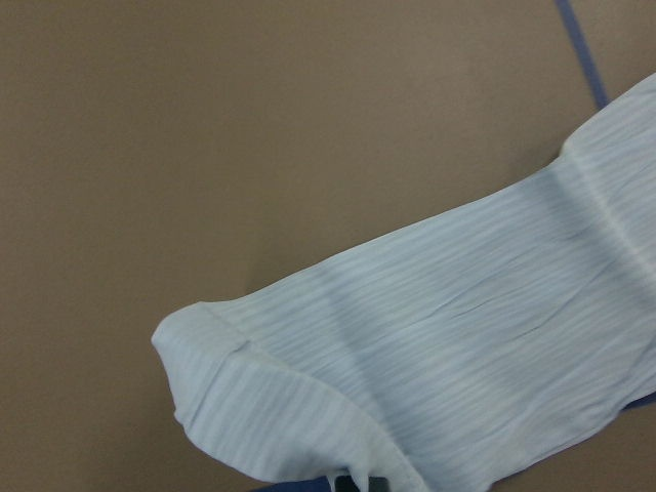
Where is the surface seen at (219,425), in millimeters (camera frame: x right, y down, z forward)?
(-38, 61, 165)

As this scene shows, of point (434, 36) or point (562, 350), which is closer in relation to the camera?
point (562, 350)

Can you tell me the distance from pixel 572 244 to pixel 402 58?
146 mm

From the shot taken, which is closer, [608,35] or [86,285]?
[86,285]

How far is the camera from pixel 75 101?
0.25 m

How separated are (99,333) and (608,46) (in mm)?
346

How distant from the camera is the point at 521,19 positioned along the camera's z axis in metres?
0.31

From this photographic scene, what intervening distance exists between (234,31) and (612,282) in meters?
0.26

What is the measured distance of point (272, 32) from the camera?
282 millimetres

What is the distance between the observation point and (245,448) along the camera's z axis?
16.4 cm

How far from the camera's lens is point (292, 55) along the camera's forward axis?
10.97 inches

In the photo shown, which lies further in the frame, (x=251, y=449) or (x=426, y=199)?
(x=426, y=199)

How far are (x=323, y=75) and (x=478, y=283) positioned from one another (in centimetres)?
14.7

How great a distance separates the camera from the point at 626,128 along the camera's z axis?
0.954ft

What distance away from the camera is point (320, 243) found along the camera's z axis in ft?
0.81

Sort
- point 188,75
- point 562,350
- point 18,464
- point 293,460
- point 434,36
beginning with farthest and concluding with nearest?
1. point 434,36
2. point 188,75
3. point 562,350
4. point 18,464
5. point 293,460

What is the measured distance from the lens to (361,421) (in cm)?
16.8

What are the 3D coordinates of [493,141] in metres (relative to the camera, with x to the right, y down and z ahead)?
(0.096, -0.062, 0.278)

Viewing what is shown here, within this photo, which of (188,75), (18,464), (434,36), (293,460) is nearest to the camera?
(293,460)

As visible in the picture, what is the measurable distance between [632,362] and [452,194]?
0.418 feet

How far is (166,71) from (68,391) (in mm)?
172

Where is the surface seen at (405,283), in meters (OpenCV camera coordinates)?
(0.039, 0.018, 0.244)

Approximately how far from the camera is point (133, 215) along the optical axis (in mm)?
239
